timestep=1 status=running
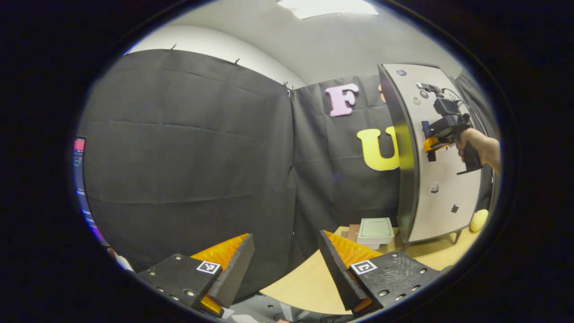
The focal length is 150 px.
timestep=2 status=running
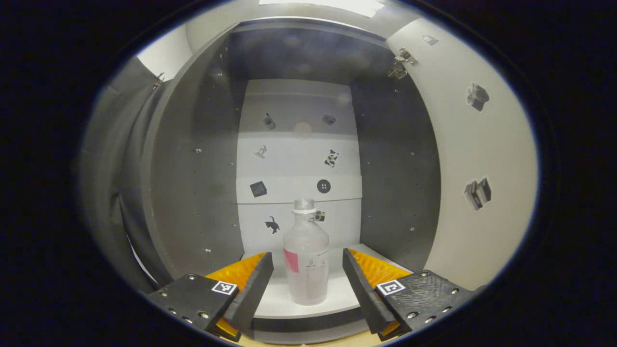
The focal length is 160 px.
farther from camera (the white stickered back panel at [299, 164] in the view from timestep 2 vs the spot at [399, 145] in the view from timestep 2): the white stickered back panel at [299, 164] in the view from timestep 2
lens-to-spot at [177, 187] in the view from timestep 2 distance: 12.8 cm
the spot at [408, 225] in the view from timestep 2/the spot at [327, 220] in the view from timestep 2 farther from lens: the spot at [327, 220] in the view from timestep 2
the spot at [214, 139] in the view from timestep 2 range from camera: 24.1 cm
